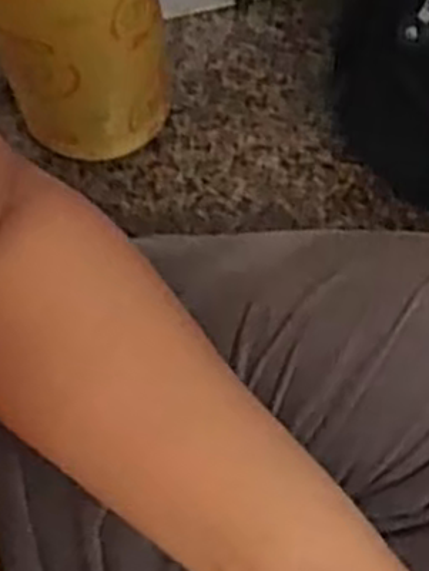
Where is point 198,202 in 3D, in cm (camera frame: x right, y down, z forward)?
(-1.1, -5.9, 76.1)

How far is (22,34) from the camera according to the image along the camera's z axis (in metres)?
0.636

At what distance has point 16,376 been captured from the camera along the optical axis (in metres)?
0.432

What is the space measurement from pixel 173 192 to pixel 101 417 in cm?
37.9

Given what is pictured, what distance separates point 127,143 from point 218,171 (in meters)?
0.068

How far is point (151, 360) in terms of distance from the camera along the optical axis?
0.407m

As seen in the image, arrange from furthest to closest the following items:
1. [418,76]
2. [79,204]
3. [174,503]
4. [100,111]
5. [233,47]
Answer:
[233,47], [100,111], [418,76], [79,204], [174,503]

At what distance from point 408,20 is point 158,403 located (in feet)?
1.045

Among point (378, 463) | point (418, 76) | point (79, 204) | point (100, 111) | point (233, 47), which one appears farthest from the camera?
point (233, 47)

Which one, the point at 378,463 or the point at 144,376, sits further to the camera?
the point at 378,463

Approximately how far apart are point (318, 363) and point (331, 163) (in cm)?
28.0

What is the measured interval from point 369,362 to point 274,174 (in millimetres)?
281

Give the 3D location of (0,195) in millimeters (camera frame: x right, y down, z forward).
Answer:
(-91, -38, 459)

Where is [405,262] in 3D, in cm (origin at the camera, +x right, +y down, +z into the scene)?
(10.0, -1.2, 54.3)

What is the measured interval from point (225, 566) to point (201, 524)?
0.059 feet

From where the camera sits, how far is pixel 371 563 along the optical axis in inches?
13.90

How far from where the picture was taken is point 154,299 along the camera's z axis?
43.3cm

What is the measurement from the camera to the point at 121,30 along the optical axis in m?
0.640

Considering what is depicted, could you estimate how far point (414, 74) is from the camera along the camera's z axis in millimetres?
643

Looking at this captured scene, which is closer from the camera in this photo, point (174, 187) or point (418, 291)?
point (418, 291)

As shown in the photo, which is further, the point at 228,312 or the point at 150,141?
the point at 150,141

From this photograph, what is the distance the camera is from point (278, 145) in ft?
2.528

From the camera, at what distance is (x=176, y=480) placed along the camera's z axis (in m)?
0.387
